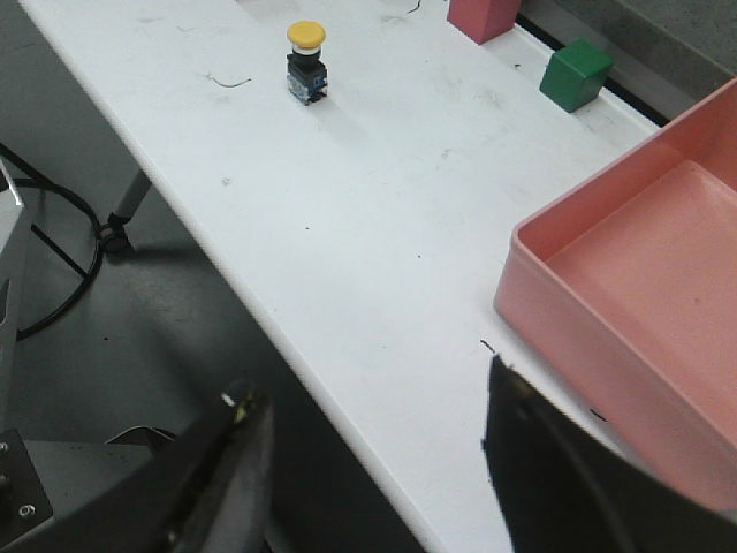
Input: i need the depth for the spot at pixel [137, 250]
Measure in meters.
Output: Approx. 1.337 meters.
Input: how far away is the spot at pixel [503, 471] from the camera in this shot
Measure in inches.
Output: Approx. 4.0 inches.
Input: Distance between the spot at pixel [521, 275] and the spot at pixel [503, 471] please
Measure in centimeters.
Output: Approx. 33.1 centimeters.
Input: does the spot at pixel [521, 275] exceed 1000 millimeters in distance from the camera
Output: No.
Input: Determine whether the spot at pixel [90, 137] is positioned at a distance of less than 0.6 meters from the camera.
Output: No.
